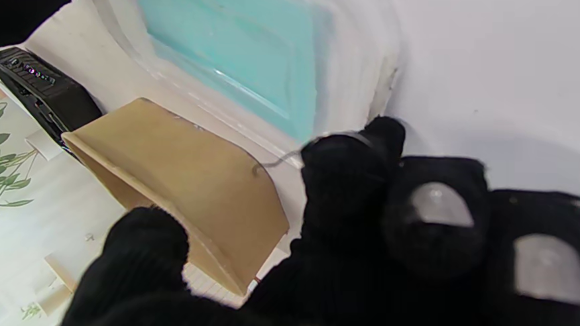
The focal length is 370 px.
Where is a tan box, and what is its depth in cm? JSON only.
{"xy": [162, 163], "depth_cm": 22.9}
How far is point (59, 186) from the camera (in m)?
0.686
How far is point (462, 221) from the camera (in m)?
0.068
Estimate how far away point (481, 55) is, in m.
0.100
